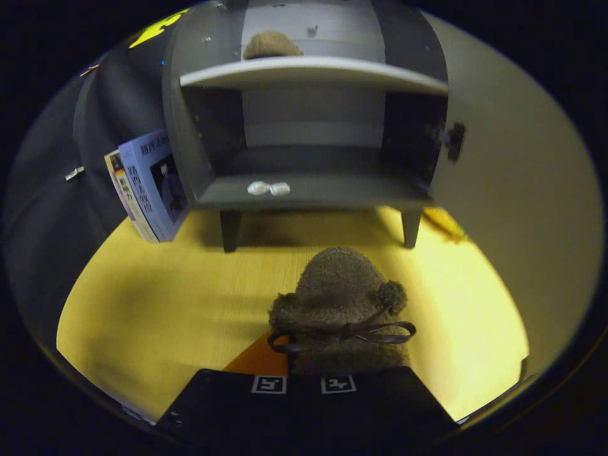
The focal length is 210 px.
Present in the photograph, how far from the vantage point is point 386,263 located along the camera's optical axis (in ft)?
1.077

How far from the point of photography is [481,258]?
0.325 metres

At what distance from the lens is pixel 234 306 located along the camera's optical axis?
0.264 metres

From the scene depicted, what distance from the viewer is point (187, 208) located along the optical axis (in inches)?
18.18

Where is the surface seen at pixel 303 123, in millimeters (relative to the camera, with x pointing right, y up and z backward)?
(-1, 304, -467)

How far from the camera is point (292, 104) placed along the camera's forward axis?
430mm

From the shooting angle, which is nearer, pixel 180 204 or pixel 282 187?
pixel 282 187

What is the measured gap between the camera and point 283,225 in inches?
16.42

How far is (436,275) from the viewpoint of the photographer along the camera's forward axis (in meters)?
0.300

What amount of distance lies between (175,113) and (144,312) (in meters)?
0.340

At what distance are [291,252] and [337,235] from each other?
0.096 meters

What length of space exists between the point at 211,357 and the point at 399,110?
23.20 inches

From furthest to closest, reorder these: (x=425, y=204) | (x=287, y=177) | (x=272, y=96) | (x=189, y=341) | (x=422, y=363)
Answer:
(x=272, y=96), (x=287, y=177), (x=425, y=204), (x=189, y=341), (x=422, y=363)

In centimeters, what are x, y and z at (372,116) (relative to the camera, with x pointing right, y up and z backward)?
(17.2, 32.5, -43.5)

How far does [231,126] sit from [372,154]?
32.8 centimetres

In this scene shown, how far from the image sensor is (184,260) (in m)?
0.337

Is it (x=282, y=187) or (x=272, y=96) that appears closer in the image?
(x=282, y=187)

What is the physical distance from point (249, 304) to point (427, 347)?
10.16 inches

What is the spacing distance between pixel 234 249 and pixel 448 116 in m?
0.419

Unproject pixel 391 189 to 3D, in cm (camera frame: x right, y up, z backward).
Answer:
(13.0, 6.6, -28.5)

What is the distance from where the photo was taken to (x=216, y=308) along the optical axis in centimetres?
26.0

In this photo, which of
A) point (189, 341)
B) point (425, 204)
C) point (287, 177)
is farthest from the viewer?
point (287, 177)

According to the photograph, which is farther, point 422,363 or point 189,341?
point 189,341
